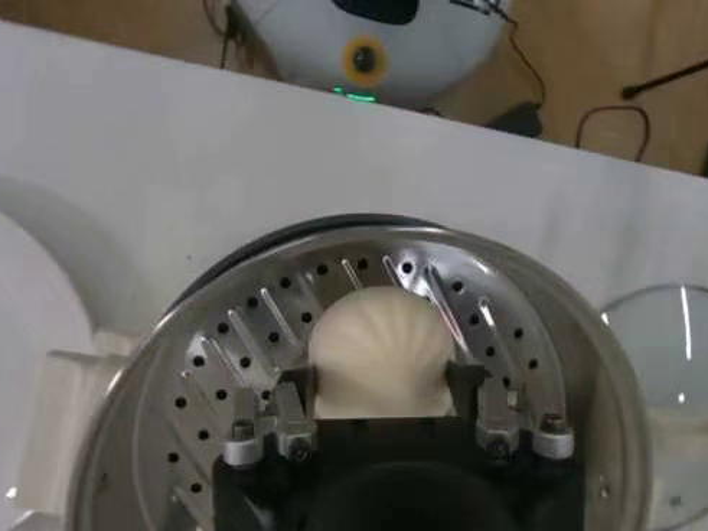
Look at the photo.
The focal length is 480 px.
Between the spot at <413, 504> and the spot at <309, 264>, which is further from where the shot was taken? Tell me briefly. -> Probably the spot at <309, 264>.
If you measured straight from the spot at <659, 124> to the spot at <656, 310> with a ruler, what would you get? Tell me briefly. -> That's roughly 1.098 m.
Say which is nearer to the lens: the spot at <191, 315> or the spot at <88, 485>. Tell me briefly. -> The spot at <88, 485> is closer to the camera.
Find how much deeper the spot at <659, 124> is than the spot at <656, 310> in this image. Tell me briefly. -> Approximately 0.835 m.
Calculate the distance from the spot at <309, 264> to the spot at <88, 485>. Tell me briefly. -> Close to 0.150 m.
